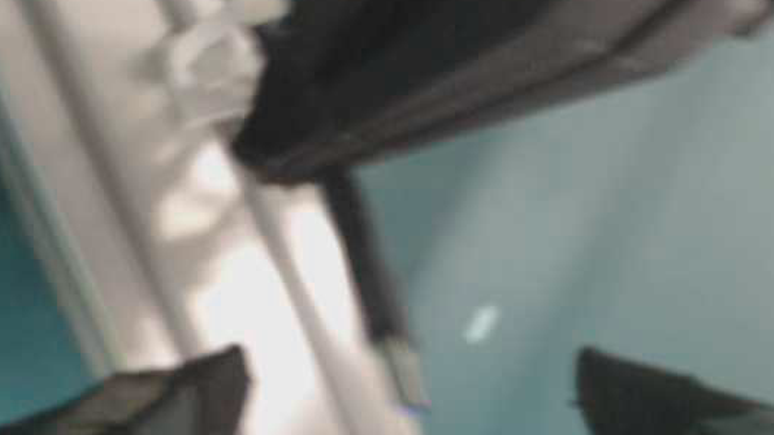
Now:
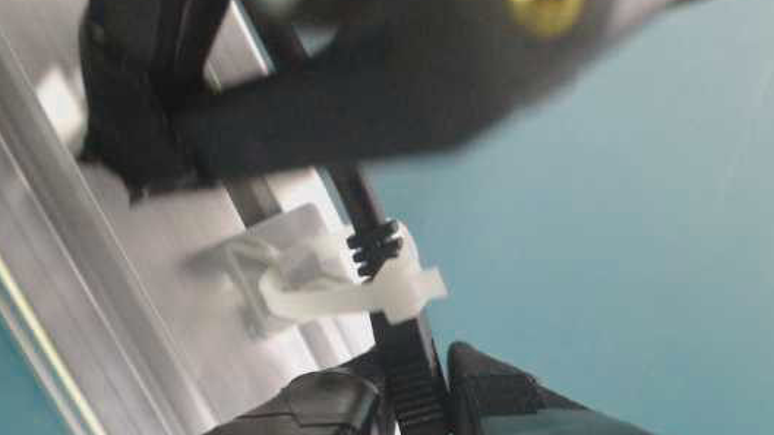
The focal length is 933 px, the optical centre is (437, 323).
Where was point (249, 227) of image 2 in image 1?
out of view
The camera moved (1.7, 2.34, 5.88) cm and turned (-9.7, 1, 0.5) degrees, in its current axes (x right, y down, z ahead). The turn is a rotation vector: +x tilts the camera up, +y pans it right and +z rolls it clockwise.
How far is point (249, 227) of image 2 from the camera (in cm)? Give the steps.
Same point in image 1: out of view, so can't triangulate
Depth ≈ 16.6 cm
